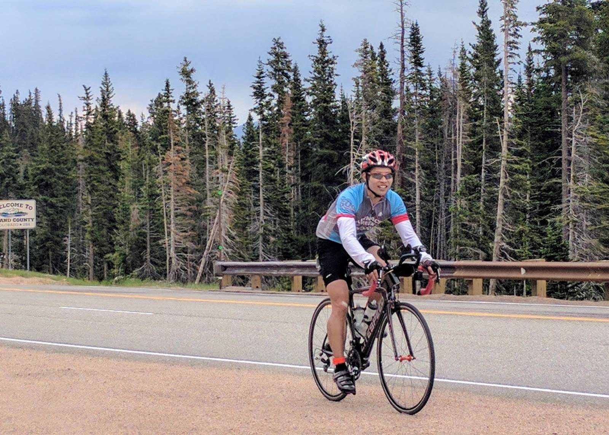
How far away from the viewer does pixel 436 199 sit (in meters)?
73.7

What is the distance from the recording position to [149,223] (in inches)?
2990

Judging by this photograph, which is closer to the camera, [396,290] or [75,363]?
[396,290]

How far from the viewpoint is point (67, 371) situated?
7.80 meters

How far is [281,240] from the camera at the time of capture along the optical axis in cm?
6222

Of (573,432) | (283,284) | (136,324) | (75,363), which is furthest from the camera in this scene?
(283,284)

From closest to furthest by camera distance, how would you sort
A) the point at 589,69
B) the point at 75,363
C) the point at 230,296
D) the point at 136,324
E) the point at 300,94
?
the point at 75,363
the point at 136,324
the point at 230,296
the point at 589,69
the point at 300,94

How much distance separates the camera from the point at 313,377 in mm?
6926

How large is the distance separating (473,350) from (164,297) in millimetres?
10447

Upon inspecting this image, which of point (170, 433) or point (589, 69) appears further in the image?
point (589, 69)

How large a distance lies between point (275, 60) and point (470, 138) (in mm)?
22194

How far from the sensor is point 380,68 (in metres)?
67.9

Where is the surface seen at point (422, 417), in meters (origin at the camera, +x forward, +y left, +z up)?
(5.46, -0.93, -1.58)

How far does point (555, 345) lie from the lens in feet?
28.9

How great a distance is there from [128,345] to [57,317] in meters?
4.17

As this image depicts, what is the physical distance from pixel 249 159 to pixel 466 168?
73.4ft

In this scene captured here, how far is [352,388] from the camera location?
228 inches

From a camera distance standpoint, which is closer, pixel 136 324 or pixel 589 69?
pixel 136 324

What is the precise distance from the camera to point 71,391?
675 cm

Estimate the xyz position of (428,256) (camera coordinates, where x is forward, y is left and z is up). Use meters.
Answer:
(5.34, -0.96, -0.30)

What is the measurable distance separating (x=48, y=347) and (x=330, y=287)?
558cm

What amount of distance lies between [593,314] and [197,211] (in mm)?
64520

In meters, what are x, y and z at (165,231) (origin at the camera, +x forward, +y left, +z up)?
(70.56, 14.20, -1.46)
